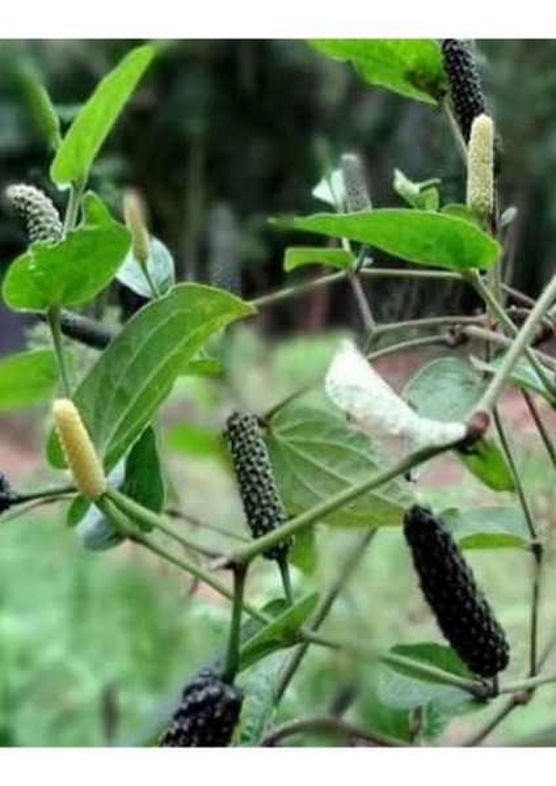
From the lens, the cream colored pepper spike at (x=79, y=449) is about 51.0 centimeters away.
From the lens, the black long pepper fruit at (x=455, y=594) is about 50.4 centimeters away.
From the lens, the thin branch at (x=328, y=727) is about 58.4 centimeters away.
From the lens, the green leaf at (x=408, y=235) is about 54.5 centimeters away.
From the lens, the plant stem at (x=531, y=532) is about 61.6 centimeters away.
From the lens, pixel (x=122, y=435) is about 52.9 centimeters away.
